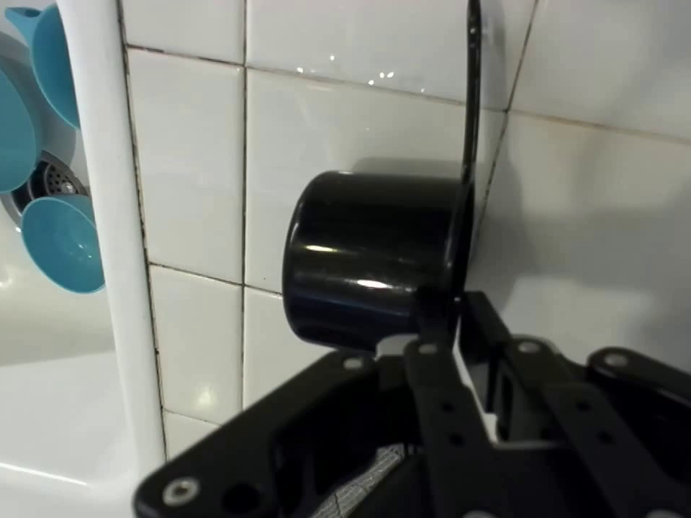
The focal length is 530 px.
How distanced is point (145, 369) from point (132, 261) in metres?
0.079

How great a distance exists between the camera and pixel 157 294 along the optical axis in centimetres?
30.3

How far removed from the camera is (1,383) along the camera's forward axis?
52.1 centimetres

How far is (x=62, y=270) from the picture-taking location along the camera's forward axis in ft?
1.749

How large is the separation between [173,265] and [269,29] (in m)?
0.136

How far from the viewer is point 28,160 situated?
491 mm

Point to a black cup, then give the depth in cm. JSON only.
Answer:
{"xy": [366, 259], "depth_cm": 17.4}

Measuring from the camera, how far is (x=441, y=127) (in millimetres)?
215

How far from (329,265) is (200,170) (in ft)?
0.361

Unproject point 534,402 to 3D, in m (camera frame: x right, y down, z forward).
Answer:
(0.037, 0.028, 0.103)

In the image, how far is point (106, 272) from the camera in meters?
0.304

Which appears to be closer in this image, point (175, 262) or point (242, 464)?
point (242, 464)

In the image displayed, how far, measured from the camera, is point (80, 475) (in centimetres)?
42.3

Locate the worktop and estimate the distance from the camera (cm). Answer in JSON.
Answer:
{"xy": [193, 180], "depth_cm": 26.0}

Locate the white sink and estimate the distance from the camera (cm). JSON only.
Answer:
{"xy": [119, 230], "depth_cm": 28.5}

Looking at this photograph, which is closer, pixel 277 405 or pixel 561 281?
pixel 277 405

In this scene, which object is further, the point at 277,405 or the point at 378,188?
the point at 378,188

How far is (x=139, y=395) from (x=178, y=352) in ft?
0.175

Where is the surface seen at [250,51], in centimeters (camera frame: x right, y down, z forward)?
(-4.0, -8.7, 22.2)

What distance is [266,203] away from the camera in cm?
25.4
